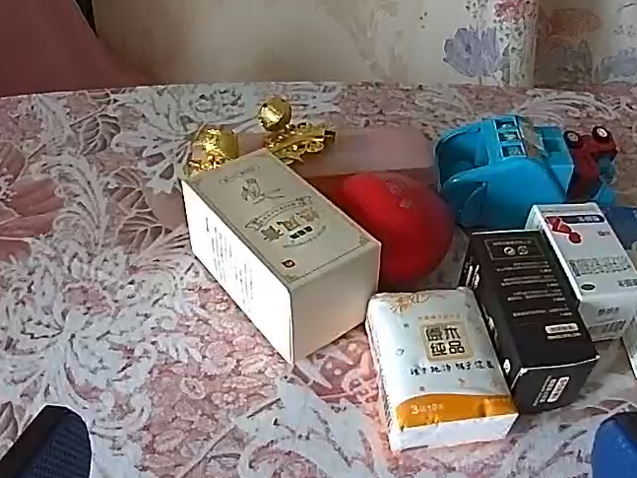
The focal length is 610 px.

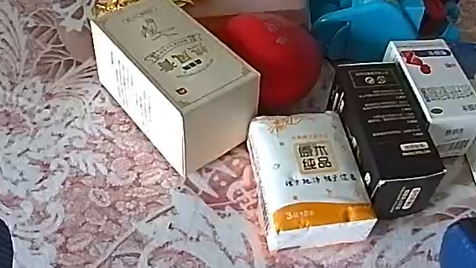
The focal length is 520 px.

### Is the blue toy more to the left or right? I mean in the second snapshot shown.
right

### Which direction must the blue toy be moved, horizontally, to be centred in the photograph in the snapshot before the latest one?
left

